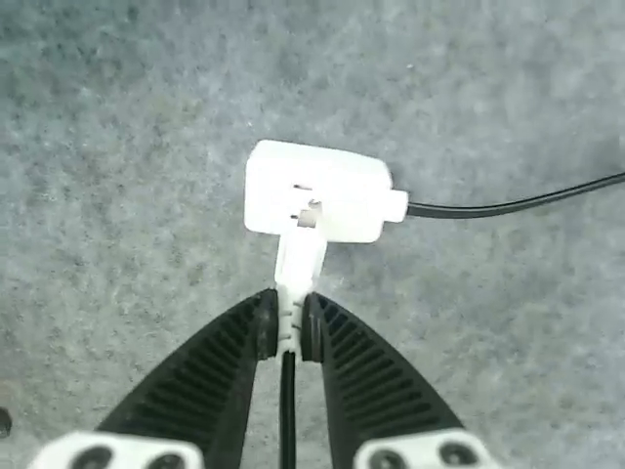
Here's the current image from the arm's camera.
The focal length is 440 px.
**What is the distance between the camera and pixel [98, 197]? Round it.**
It's roughly 0.18 m from the lens.

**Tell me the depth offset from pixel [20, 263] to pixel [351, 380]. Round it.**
Depth difference is -0.10 m.

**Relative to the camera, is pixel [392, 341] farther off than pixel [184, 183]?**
Yes

